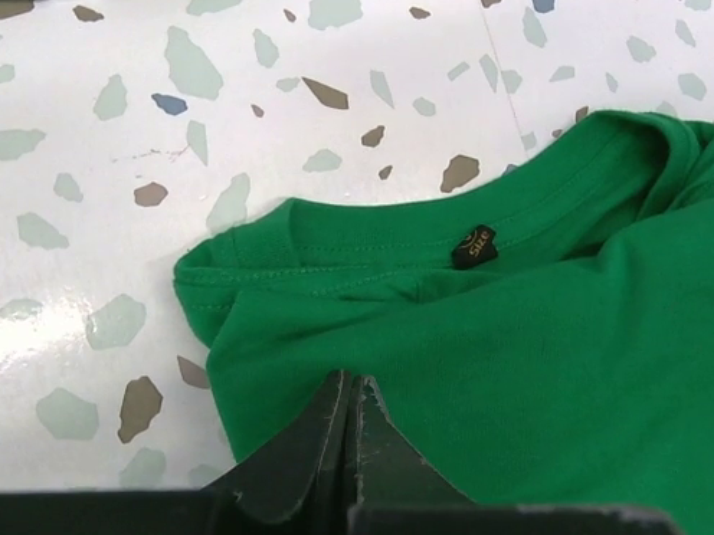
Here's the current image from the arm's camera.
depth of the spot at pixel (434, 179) About 21.1 cm.
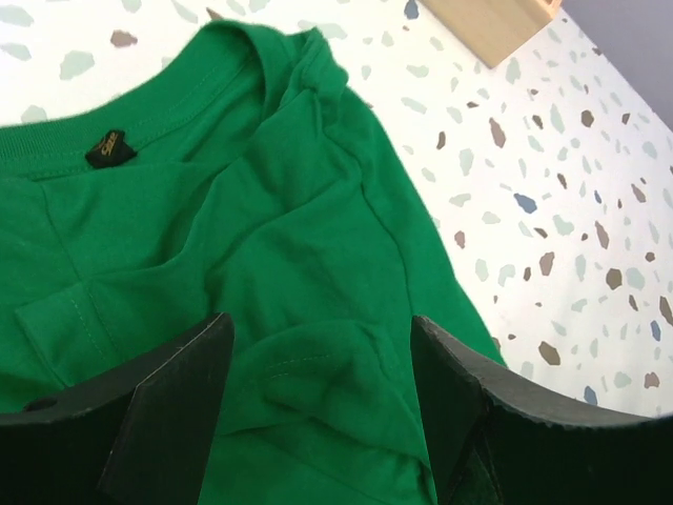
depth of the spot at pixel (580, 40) About 36.5 cm.
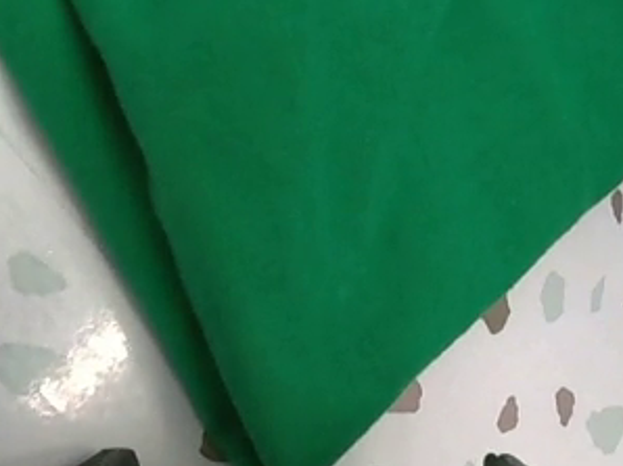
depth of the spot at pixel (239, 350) About 15.7 cm.
